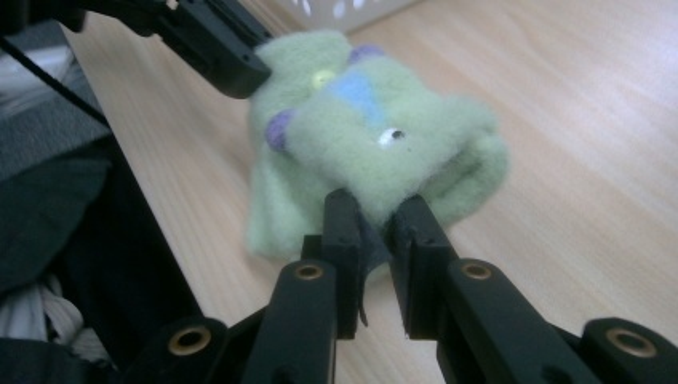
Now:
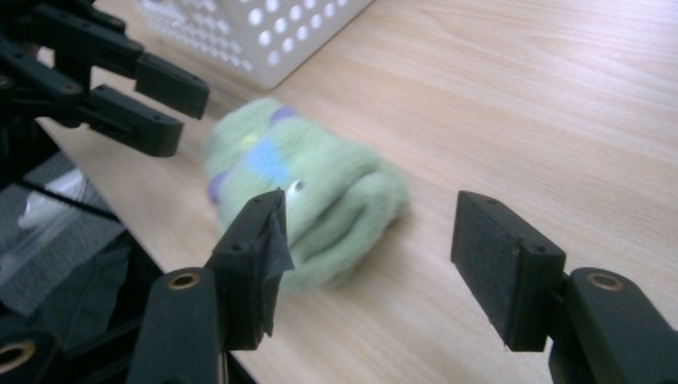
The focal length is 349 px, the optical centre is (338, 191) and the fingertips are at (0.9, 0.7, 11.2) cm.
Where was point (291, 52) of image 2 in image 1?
[360, 8]
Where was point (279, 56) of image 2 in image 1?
[345, 10]
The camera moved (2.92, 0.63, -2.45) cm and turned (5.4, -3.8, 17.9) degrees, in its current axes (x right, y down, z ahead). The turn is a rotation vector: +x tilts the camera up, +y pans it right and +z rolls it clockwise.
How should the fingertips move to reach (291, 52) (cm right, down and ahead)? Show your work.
Match in image 1: (360, 8)
Lens distortion: small
Corrected for the turn = (360, 8) rotated by (-5.4, 3.8, -17.9) degrees = (331, 46)
Shift in x = 331 - 291 = 40 px
Pixels from centre = 331 - 338 = -7 px
Depth = (focal length * move right - pixels from centre * move ahead) / shift = (349 * 2.92 - (-7) * (-2.45)) / 40 = (1019.08 - 17.15) / 40 = 1001.93 / 40 = 25.0 cm
Right of the camera ~ -3.3 cm
Down from the camera ~ -10.1 cm
Offset = (right, down, depth) - fingertips = (-3.3, -10.1, 25.0) - (0.9, 0.7, 11.2) = (-4.2, -10.8, 13.8) cm
Between the fingers? no
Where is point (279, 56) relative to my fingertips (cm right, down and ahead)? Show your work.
Match in image 1: (345, 10)
Lens distortion: small
Corrected for the turn = (345, 10) rotated by (-5.4, 3.8, -17.9) degrees = (318, 52)
Shift in x = 318 - 279 = 39 px
Pixels from centre = 318 - 338 = -20 px
Depth = (focal length * move right - pixels from centre * move ahead) / shift = (349 * 2.92 - (-20) * (-2.45)) / 39 = (1019.08 - 49) / 39 = 970.08 / 39 = 24.9 cm
Right of the camera = (x - centre x) * depth / focal length = (279 - 338) * 24.9 / 349 = -4.2 cm
Down from the camera = (y - centre y) * depth / focal length = (56 - 191) * 24.9 / 349 = -9.6 cm
Offset = (right, down, depth) - fingertips = (-4.2, -9.6, 24.9) - (0.9, 0.7, 11.2) = (-5.1, -10.3, 13.7) cm
Between the fingers? no
